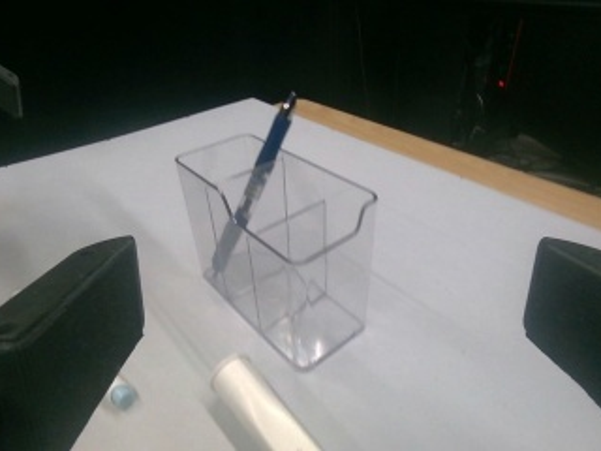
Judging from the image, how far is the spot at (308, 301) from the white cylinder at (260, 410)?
~5.9 centimetres

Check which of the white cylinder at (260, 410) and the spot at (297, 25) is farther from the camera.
The more distant is the spot at (297, 25).

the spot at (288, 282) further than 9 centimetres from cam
yes

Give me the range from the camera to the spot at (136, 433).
21.8 centimetres from the camera.

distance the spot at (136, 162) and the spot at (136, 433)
Close to 36.1 centimetres.

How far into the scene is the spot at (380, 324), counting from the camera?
Roughly 27.9 centimetres from the viewpoint.

